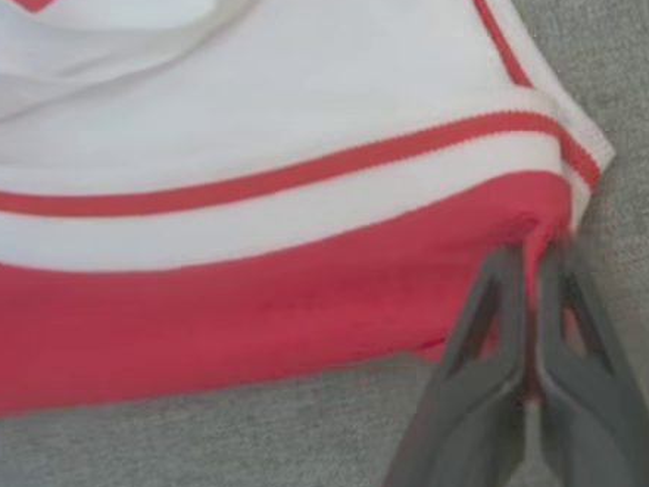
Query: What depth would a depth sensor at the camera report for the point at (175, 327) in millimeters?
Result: 144
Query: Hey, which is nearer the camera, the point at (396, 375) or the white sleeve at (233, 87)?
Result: point at (396, 375)
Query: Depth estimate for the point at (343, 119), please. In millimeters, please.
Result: 130
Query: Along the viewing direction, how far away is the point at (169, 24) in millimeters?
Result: 152
